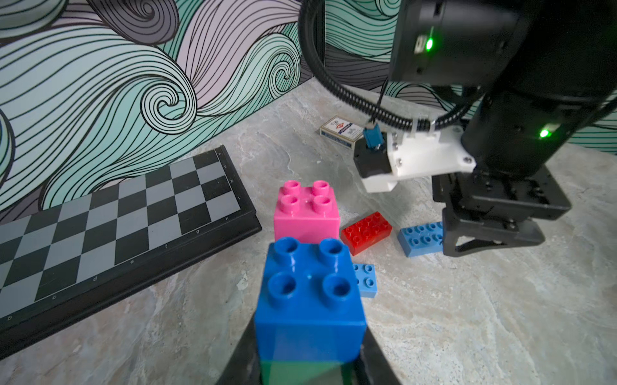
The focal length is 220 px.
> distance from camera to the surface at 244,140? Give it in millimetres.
About 489mm.
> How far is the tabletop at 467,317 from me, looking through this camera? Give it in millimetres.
About 239mm.
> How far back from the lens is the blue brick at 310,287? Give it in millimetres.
About 70mm.
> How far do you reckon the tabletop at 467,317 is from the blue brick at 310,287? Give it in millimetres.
About 265mm.
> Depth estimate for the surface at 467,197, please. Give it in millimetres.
About 165mm.
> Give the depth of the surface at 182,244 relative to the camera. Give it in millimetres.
About 277mm.
